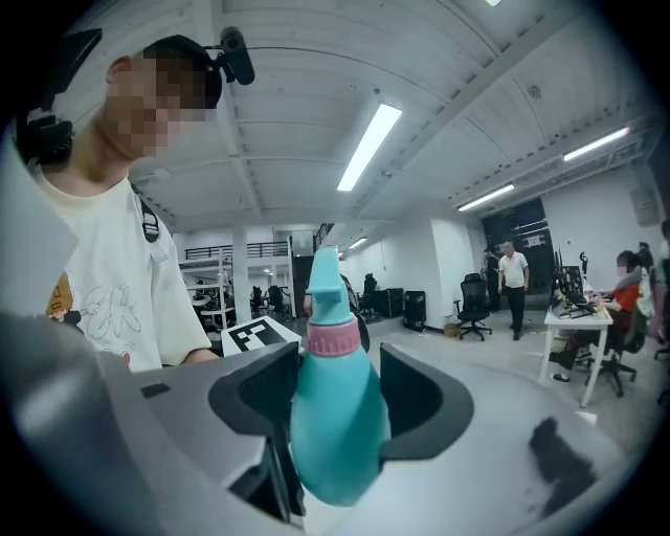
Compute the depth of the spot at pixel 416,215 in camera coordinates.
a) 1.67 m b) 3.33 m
b) 3.33 m
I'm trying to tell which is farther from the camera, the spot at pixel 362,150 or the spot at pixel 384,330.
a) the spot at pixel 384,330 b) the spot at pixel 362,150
a) the spot at pixel 384,330
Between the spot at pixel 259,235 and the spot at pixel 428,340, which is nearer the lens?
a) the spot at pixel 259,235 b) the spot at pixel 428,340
b) the spot at pixel 428,340
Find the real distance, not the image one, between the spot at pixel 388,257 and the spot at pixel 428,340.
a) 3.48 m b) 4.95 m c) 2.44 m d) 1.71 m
c) 2.44 m
